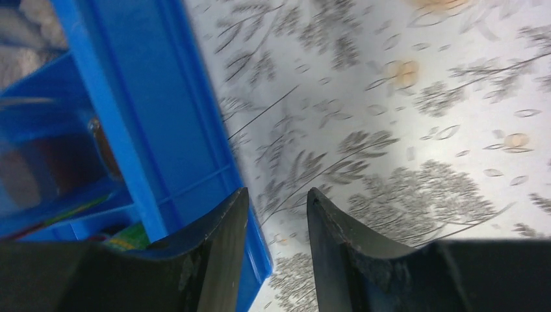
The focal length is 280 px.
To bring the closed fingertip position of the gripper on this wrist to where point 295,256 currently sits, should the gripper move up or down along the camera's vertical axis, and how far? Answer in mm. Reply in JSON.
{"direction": "down", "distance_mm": 50}

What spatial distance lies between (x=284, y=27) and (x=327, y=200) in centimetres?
10.6

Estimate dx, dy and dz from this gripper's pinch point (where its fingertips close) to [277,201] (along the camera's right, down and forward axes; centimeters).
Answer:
(0.0, 1.1, 4.2)

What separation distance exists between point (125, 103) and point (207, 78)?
0.245 ft

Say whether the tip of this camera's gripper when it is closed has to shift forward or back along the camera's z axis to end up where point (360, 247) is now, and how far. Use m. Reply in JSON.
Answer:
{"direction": "back", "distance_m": 0.077}

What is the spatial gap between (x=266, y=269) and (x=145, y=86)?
14.1cm

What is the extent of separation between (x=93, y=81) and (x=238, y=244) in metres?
0.091

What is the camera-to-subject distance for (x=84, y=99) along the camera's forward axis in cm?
20.7

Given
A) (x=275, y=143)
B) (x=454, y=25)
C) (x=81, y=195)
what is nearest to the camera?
(x=454, y=25)

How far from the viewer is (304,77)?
0.167m

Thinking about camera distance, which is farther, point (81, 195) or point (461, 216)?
point (81, 195)

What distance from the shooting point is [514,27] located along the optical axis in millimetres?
132

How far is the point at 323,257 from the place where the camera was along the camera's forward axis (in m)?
0.096

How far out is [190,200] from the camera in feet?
0.471

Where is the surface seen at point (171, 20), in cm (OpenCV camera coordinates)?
(-6.2, -8.1, 16.3)

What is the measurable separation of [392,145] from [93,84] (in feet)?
0.497

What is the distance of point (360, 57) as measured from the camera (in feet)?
0.511

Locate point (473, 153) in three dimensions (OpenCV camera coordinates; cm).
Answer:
(10.4, -0.3, 14.9)

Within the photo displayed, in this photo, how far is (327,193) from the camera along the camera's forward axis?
17.9 centimetres

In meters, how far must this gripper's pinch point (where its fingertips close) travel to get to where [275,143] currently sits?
0.044

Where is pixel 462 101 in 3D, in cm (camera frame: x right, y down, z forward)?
(9.6, -3.0, 14.5)

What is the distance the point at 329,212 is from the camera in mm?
106

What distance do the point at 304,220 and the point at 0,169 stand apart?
0.199 meters

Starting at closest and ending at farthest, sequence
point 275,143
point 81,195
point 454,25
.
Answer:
point 454,25 → point 275,143 → point 81,195

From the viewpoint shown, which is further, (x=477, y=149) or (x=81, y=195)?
(x=81, y=195)

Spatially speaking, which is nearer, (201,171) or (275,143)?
(201,171)

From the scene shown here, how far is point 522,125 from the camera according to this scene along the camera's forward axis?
14.0 cm
